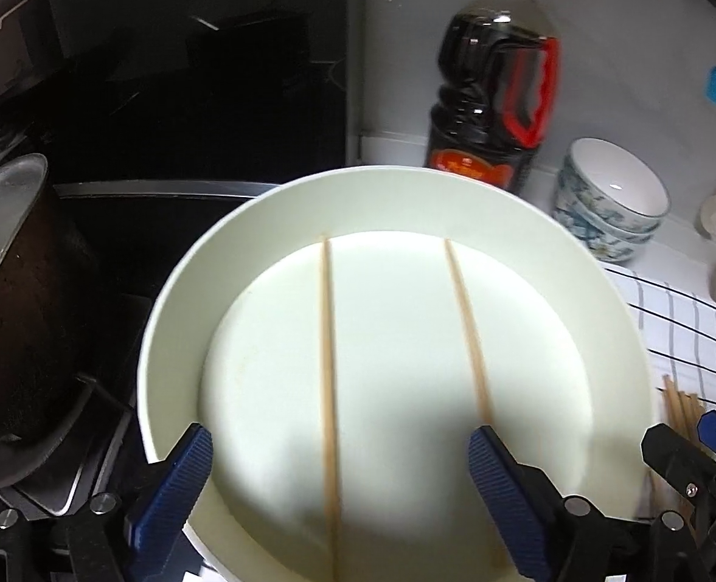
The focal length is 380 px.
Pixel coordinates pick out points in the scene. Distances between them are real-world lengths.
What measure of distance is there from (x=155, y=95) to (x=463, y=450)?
404 millimetres

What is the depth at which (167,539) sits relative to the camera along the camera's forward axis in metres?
0.064

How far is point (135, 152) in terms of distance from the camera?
1.166 feet

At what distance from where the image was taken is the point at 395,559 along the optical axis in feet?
0.506

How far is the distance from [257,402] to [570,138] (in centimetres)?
39.8

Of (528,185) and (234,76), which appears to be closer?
(234,76)

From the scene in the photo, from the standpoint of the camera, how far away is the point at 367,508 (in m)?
0.172

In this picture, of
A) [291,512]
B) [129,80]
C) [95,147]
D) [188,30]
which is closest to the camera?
[291,512]

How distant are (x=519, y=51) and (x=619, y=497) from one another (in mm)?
289

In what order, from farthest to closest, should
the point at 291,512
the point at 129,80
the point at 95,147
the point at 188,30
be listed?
1. the point at 95,147
2. the point at 129,80
3. the point at 188,30
4. the point at 291,512

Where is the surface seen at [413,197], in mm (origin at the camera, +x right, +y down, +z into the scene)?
(43, -72, 278)

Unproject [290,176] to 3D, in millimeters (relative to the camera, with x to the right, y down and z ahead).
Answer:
(-66, -115, 357)

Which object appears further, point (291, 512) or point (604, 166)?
point (604, 166)

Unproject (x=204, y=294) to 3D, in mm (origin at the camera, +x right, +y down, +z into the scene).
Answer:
(-95, 1, 219)

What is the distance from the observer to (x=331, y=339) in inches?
9.30

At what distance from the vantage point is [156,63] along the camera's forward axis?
0.880 ft

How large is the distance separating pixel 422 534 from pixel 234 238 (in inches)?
8.26

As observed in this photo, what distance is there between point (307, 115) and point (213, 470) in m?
0.286

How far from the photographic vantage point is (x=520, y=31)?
0.673 ft

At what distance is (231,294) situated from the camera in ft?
0.804

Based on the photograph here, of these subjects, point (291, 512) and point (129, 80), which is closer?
point (291, 512)

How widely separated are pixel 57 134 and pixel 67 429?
0.404 metres

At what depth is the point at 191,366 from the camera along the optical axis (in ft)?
0.672
